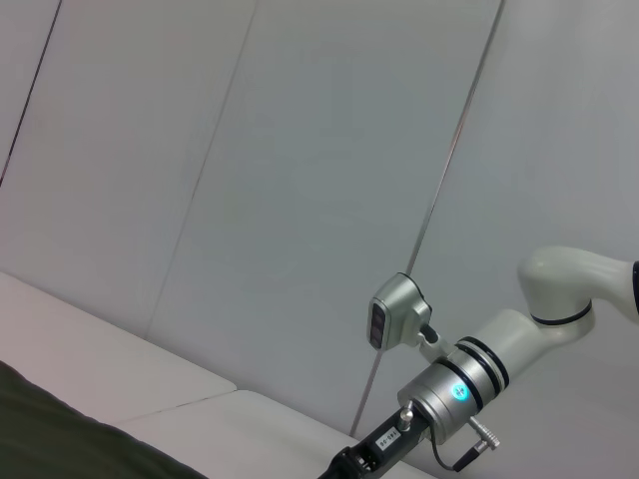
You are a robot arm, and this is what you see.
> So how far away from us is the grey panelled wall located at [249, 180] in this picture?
approx. 920 millimeters
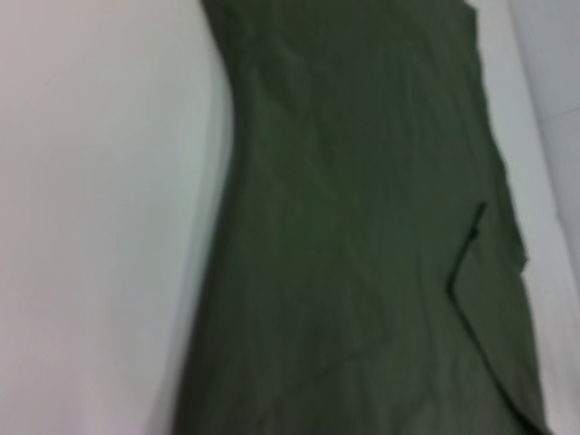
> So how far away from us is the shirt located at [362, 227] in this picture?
approx. 372 millimeters
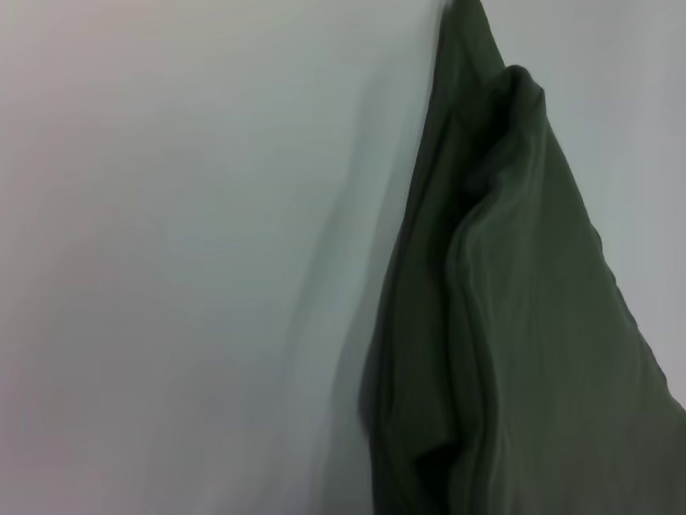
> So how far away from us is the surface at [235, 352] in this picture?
approx. 145 millimeters
